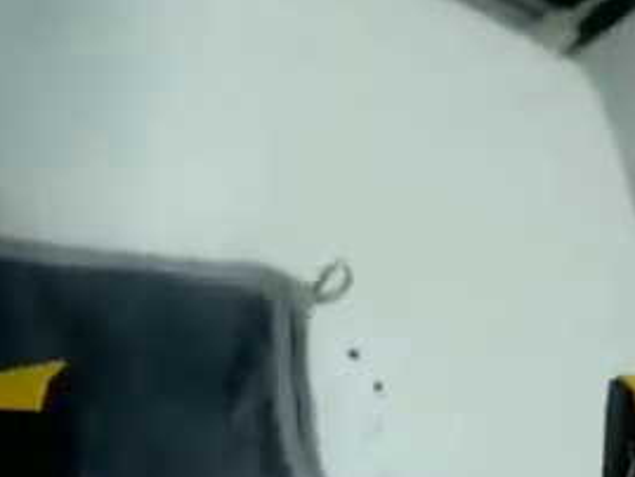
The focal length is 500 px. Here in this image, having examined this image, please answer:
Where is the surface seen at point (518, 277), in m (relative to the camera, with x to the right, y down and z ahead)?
(0.214, 0.047, 0.511)

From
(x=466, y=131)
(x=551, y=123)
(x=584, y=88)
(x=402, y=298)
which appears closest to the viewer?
(x=402, y=298)

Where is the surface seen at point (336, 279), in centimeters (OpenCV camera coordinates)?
(1.5, 3.3, 39.6)

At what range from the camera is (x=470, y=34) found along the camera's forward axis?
0.64 meters

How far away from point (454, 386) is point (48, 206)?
353mm

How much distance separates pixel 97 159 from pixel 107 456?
0.650ft

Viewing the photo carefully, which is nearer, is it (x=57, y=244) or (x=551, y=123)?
(x=57, y=244)

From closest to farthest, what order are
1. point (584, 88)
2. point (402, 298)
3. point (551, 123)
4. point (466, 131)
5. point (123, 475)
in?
point (123, 475), point (402, 298), point (466, 131), point (551, 123), point (584, 88)

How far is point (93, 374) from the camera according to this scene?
0.27 meters

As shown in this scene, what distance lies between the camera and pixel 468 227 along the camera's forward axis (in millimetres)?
495

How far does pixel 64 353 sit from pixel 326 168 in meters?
0.26

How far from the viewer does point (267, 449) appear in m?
0.30

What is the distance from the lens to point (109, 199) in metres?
0.32

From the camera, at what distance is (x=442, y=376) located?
0.42m

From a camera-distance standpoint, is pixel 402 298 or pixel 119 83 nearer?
pixel 119 83

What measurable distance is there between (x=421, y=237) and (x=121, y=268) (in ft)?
0.88

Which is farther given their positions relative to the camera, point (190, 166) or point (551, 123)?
point (551, 123)

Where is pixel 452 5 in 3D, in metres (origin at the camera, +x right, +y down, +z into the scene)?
(0.193, -0.326, 0.639)

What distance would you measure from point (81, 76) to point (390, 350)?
32.3 centimetres

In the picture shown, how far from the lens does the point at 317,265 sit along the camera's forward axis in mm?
392

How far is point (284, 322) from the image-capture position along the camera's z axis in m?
0.33

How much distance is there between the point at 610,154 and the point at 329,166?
1.952 ft

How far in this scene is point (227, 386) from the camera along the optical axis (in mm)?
306
